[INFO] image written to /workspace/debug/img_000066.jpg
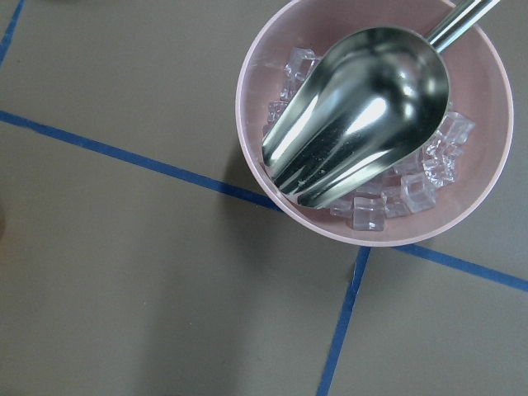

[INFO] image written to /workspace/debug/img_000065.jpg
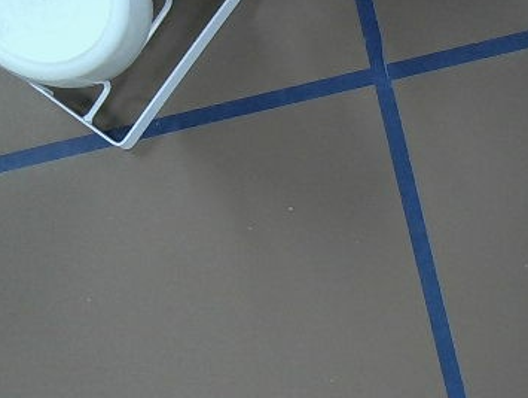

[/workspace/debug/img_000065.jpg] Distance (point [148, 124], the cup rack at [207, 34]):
0.061 m.
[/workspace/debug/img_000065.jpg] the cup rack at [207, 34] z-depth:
0.404 m.
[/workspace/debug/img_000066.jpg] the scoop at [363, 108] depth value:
0.292 m.
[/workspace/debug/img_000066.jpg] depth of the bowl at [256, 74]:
0.302 m.
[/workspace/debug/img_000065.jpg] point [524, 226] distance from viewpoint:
0.377 m.
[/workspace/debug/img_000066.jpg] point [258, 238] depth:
0.359 m.
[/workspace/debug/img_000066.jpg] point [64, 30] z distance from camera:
0.383 m.
